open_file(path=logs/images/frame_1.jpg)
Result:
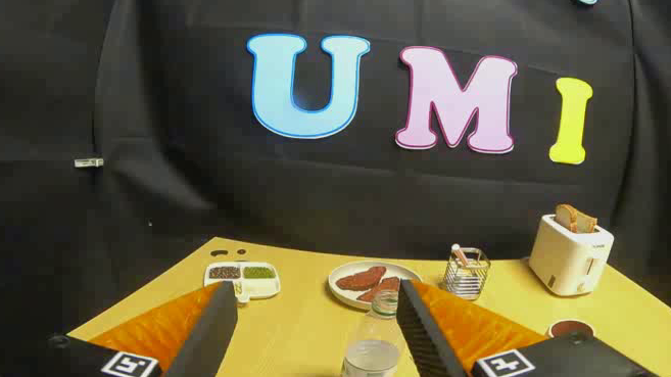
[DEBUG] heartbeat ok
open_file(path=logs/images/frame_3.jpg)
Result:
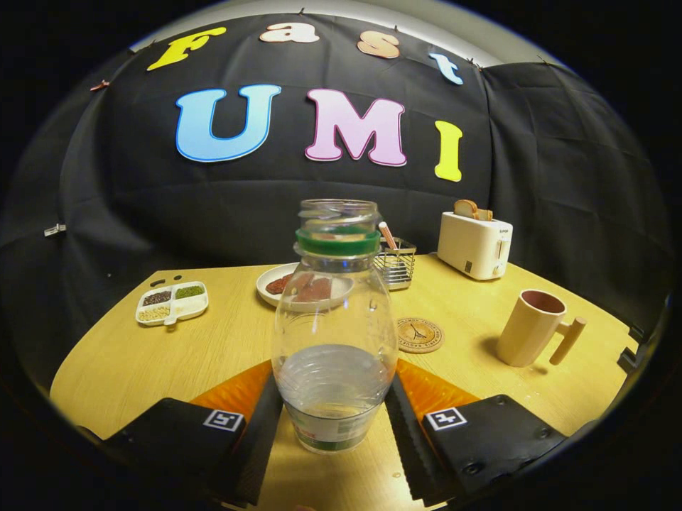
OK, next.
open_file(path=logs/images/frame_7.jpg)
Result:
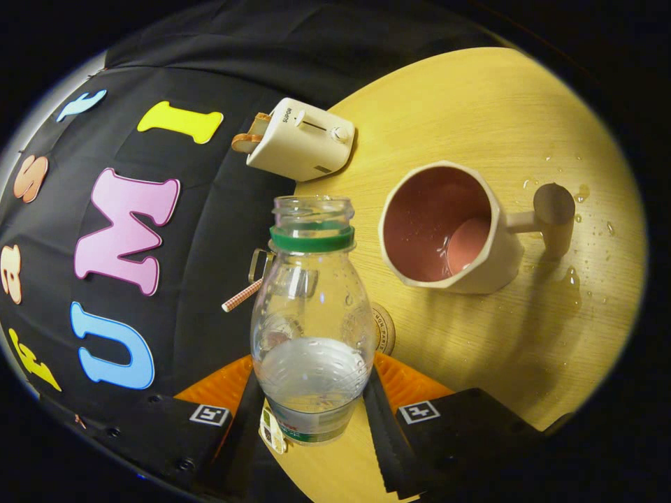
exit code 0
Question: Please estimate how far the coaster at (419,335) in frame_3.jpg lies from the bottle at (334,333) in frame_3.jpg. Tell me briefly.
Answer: 266 mm

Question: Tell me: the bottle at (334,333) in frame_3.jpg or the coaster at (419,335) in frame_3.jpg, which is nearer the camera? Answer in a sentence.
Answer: The bottle is closest.

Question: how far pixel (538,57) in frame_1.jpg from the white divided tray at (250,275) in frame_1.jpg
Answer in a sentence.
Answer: I get 1032 mm.

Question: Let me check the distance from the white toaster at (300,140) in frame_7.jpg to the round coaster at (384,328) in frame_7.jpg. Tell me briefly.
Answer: Best guess: 342 mm.

